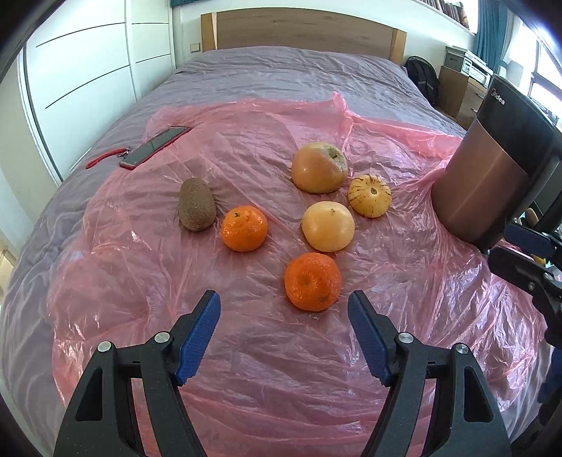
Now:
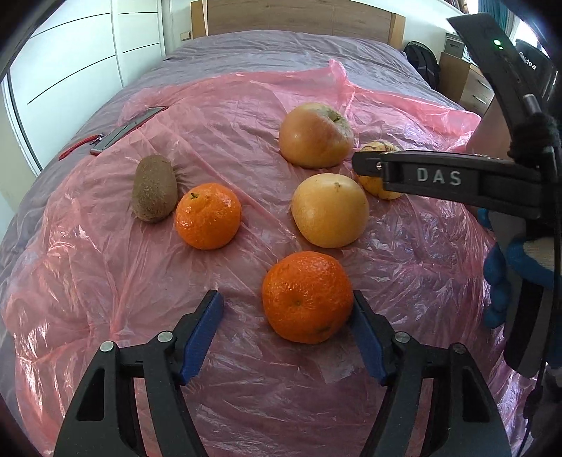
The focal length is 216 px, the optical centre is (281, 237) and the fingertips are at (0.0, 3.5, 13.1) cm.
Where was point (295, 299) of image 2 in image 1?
[306, 281]
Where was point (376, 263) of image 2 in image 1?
[358, 262]
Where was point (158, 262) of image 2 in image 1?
[208, 260]
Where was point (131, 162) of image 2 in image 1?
[170, 181]
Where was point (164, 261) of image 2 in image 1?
[212, 259]
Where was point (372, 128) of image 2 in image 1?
[364, 158]
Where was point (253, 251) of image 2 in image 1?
[276, 253]
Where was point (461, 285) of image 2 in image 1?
[425, 280]
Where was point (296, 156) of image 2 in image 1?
[305, 185]
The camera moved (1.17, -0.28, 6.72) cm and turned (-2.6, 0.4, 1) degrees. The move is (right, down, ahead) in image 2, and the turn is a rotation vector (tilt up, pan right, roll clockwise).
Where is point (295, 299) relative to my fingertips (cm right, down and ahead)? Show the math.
Match in image 1: (306, 281)
Lens distortion: small
Corrected for the turn = (306, 281) rotated by (2.6, -0.4, -1) degrees = (305, 270)
Parallax in y = 270 - 299 = -29 px
Pixels from centre = 270 - 237 = 33 px
Depth = (focal length × move down - pixels from centre × move ahead) / parallax = (216 × (-0.28) - 33 × 6.72) / (-29) = (-60.48 - 221.76) / (-29) = -282.24 / (-29) = 9.7 cm
Right of the camera = (x - centre x) × depth / focal length = (295 - 281) × 9.7 / 216 = 0.6 cm
Down from the camera = (y - centre y) × depth / focal length = (299 - 237) × 9.7 / 216 = 2.8 cm
From the fingertips = (right, down, depth) - fingertips = (0.6, 2.8, 9.7) - (0.0, 3.5, 13.1) = (0.6, -0.7, -3.4) cm
Between the fingers? maybe
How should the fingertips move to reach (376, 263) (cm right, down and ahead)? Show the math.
Match in image 1: (358, 262)
Lens distortion: small
Corrected for the turn = (358, 262) rotated by (2.6, -0.4, -1) degrees = (356, 251)
Parallax in x = 356 - 376 = -20 px
Pixels from centre = 356 - 281 = 75 px
Depth = (focal length × move right - pixels from centre × move ahead) / parallax = (216 × 1.17 - 75 × 6.72) / (-20) = (252.72 - 504) / (-20) = -251.28 / (-20) = 12.6 cm
Right of the camera ≈ 6.0 cm
Down from the camera ≈ 1.6 cm
From the fingertips = (right, down, depth) - fingertips = (6.0, 1.6, 12.6) - (0.0, 3.5, 13.1) = (6.0, -1.9, -0.5) cm
Between the fingers? no
